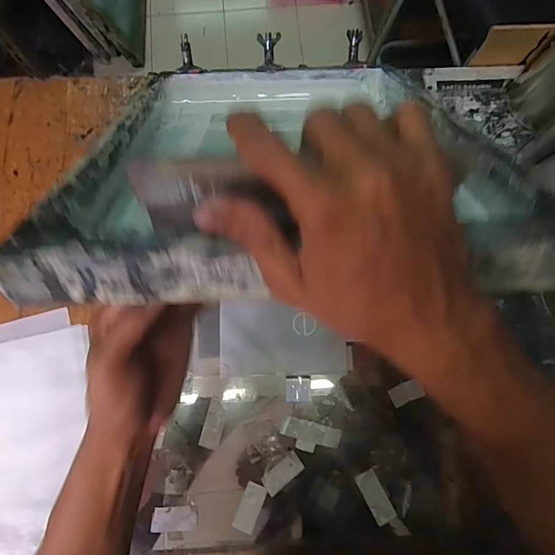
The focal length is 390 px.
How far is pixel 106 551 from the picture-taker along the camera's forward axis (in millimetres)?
285

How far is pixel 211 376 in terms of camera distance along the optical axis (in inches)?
20.38

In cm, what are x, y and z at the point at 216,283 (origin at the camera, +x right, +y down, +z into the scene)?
(-3.5, 0.4, 22.4)

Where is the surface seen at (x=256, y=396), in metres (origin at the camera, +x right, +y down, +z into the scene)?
(-0.028, 0.158, 0.519)

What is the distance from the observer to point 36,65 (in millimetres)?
1475

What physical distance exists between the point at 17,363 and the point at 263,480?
359 mm

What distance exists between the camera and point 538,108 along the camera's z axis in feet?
1.921

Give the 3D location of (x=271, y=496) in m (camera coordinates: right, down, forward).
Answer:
(-0.008, 0.275, 0.492)

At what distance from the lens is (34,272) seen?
21.4 cm

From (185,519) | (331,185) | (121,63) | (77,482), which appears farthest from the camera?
(121,63)

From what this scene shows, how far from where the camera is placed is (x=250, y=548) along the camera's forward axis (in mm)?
479

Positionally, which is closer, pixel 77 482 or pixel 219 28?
pixel 77 482

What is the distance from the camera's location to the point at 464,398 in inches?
7.75

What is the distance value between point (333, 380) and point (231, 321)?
0.156 m

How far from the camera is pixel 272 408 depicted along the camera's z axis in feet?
1.696

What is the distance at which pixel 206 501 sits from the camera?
0.492 m

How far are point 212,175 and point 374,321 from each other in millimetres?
110

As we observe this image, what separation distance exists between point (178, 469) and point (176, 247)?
0.393 m

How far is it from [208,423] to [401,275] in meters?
0.414

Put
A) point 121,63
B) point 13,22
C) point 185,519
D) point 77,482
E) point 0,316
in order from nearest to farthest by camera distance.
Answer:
point 77,482, point 185,519, point 0,316, point 13,22, point 121,63

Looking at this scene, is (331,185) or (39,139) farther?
(39,139)

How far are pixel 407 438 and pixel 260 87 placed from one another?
1.701 feet

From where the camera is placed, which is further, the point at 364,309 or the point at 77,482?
the point at 77,482
